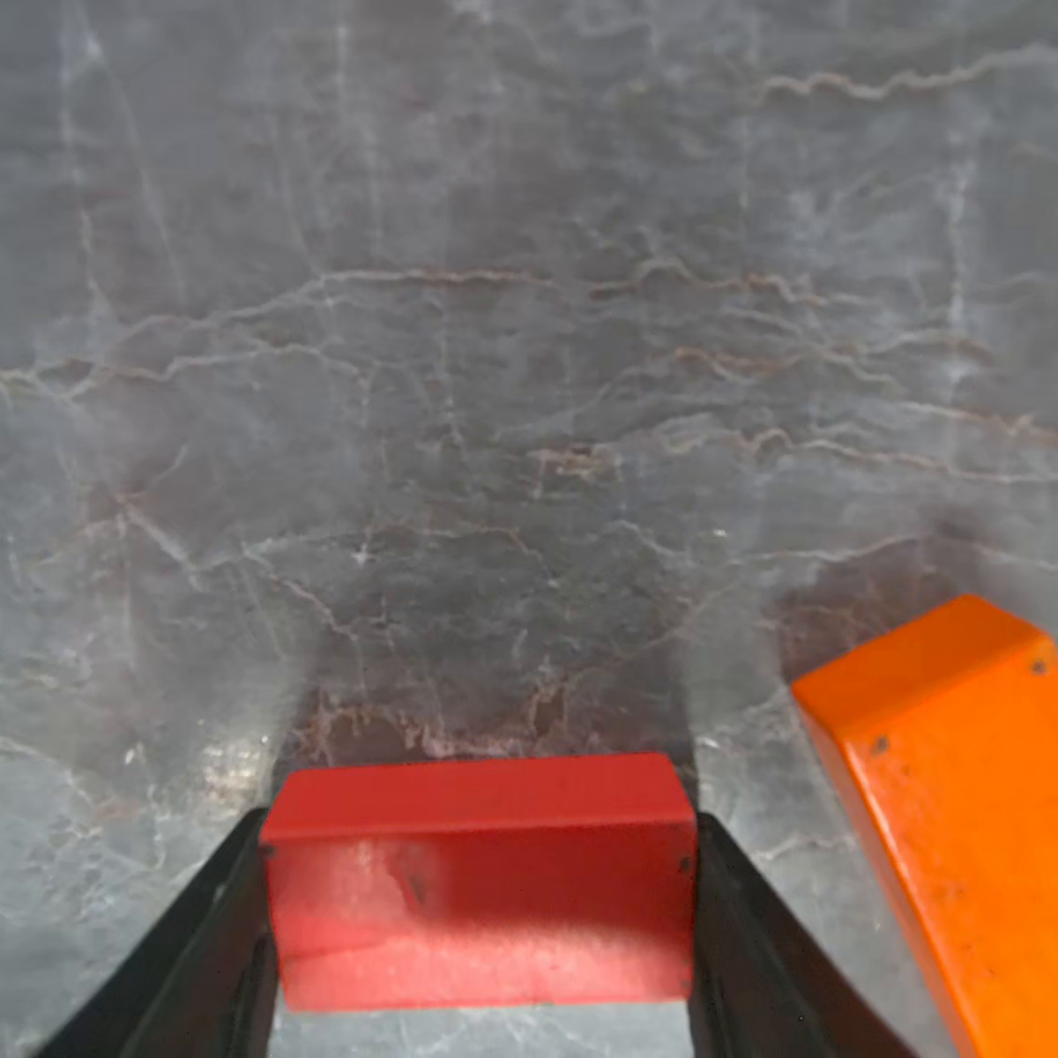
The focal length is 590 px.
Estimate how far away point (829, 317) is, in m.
0.080
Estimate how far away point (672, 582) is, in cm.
8.8
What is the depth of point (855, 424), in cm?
8.3
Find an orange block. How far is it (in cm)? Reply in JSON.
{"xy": [943, 721], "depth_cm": 7.7}
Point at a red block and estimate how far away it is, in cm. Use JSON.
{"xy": [467, 883], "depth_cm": 8.3}
